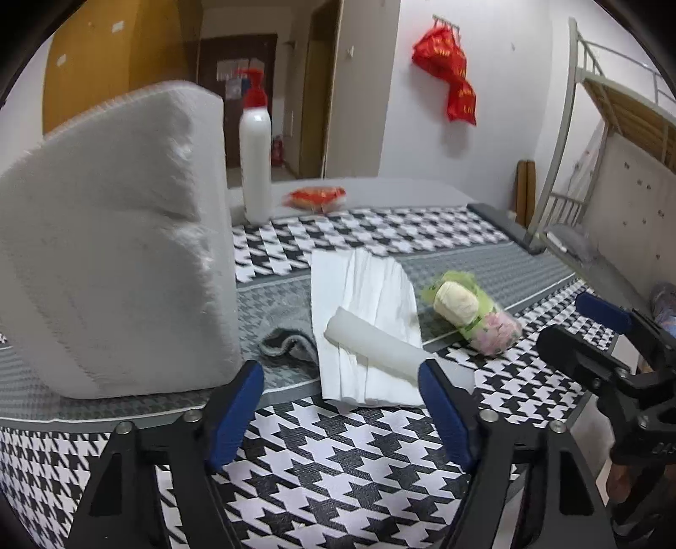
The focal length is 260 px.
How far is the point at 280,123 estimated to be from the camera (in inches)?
117.43

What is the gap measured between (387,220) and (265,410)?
289 mm

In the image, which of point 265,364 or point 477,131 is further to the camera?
point 477,131

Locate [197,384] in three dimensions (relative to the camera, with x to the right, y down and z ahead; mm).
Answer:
(-88, 56, 136)

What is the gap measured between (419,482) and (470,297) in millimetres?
131

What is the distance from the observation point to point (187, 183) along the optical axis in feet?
0.240

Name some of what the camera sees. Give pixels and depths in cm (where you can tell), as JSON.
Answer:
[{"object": "white foam box", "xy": [114, 253]}, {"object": "clear bag", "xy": [473, 312]}, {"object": "white roll", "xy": [376, 344], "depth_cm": 15.6}, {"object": "grey sock", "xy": [283, 344], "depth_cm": 15.9}]

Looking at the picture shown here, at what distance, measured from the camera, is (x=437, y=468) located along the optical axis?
11.8 centimetres

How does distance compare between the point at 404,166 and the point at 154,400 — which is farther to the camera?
the point at 404,166

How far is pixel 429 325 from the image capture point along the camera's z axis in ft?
0.672

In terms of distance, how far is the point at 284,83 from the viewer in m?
2.591

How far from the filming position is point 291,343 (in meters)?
0.156

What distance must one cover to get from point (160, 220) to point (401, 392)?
0.154 meters

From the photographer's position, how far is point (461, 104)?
1.036 metres

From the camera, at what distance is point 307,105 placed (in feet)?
6.882

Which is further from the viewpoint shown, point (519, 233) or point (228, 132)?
point (228, 132)

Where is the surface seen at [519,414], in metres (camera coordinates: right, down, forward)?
(0.131, 0.088, 0.141)

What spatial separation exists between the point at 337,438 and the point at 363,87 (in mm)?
1666
